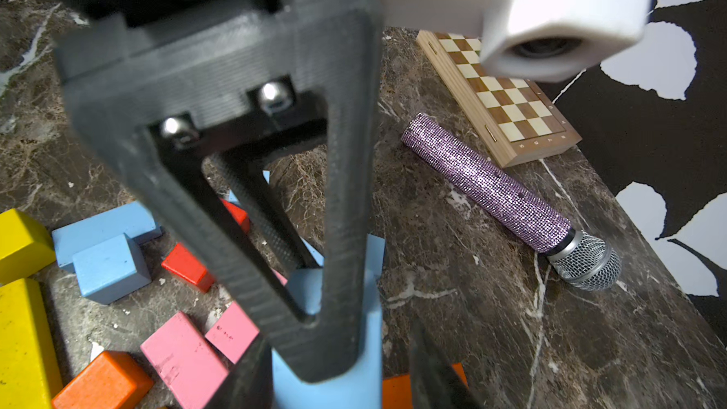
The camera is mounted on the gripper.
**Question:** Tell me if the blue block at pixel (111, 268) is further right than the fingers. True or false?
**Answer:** False.

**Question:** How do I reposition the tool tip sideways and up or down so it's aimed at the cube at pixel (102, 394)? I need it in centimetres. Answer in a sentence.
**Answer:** To line the gripper up with the cube at pixel (102, 394), it should move 12.8 cm left and 7.2 cm down.

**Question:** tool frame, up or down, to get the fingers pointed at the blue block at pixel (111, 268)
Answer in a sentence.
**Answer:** In the gripper's own frame, pointing straight at the blue block at pixel (111, 268) requires the gripper to move down.

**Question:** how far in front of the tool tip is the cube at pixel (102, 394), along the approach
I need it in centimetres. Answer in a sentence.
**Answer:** The approach depth from the fingertips to the cube at pixel (102, 394) is about 2.2 cm.

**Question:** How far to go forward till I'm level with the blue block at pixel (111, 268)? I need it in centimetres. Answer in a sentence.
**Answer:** Along where the gripper points, the separation between its tips and the blue block at pixel (111, 268) is 7.2 cm.

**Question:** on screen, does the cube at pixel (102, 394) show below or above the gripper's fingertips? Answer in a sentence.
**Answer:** The cube at pixel (102, 394) appears below the gripper's fingertips in the image.

